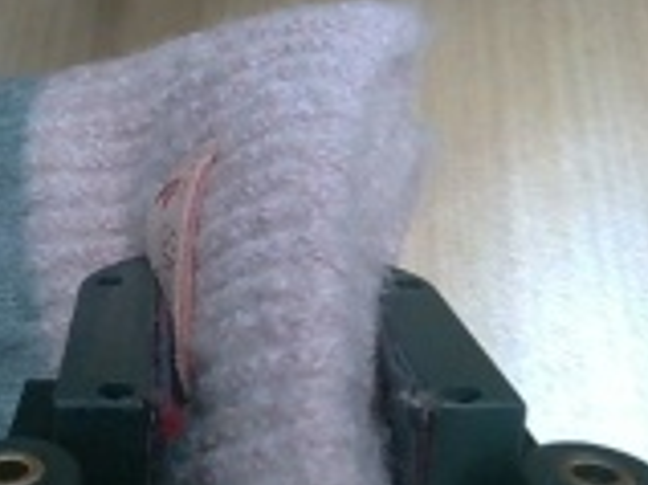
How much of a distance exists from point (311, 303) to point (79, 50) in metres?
0.100

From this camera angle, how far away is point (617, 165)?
0.507ft

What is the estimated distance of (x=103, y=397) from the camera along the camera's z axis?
72mm

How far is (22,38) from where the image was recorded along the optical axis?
168 mm

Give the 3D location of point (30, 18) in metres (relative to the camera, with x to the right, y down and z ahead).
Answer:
(-0.058, -0.044, 0.171)

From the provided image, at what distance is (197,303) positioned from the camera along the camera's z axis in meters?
0.092

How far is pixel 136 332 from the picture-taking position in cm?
8.4

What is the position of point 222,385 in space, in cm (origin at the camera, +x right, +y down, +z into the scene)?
(-1.0, 1.4, 8.5)

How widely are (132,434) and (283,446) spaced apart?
0.049 ft

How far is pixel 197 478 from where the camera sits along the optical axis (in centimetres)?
8.1

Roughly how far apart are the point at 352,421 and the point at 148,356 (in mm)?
20

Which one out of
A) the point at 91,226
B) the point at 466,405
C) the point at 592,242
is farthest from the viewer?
the point at 592,242

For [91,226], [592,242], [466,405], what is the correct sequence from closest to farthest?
[466,405], [91,226], [592,242]

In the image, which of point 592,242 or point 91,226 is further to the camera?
point 592,242

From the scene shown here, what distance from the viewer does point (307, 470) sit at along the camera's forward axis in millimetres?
78

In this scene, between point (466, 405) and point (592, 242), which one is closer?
point (466, 405)

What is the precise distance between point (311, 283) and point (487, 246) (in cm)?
6.2

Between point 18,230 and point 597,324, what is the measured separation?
0.085 m

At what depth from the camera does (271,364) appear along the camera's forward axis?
8.5 centimetres

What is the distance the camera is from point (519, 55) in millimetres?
167

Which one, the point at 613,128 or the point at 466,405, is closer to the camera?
the point at 466,405

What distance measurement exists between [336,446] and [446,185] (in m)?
0.079

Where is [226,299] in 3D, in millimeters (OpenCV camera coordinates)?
(-10, 6, 91)
